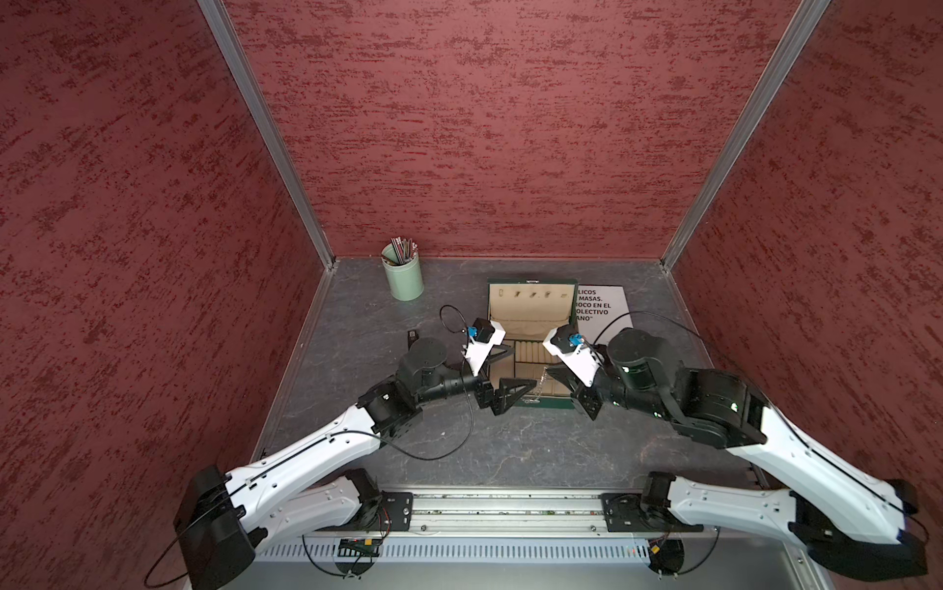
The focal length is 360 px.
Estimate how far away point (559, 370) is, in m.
0.579
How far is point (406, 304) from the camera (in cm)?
111.8
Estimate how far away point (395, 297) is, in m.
1.123
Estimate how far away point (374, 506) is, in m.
0.663
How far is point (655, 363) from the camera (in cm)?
40.9
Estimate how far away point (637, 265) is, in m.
1.227
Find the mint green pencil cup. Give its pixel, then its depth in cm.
(405, 280), 105.7 cm
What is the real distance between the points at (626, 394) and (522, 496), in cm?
45.2
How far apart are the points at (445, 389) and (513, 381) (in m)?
0.114
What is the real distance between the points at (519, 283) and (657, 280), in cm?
57.7
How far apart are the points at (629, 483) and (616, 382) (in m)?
0.449
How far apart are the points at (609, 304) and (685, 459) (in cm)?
43.3
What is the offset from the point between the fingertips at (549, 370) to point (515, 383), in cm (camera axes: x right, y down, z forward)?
-6.2, 1.3, -3.8
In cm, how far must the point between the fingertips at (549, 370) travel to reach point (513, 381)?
7.5
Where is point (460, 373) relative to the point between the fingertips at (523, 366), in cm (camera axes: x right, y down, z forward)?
-11.6, 1.1, -1.1
